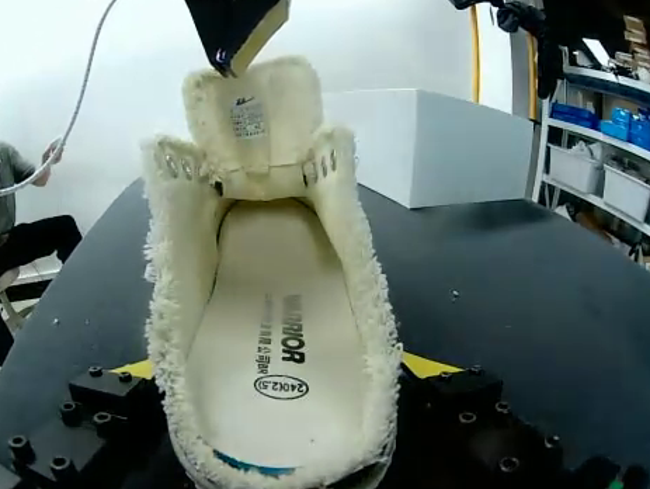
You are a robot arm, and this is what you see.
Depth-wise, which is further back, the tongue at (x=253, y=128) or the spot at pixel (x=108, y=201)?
The spot at pixel (x=108, y=201)
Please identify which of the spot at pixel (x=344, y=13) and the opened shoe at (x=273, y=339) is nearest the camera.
The opened shoe at (x=273, y=339)
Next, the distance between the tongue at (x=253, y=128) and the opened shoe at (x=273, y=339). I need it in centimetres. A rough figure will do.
Approximately 12 centimetres
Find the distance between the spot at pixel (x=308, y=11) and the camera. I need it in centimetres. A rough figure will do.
Approximately 121 centimetres
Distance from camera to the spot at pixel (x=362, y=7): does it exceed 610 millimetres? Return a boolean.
True
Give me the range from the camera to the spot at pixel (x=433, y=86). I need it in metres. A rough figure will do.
Approximately 1.59 metres
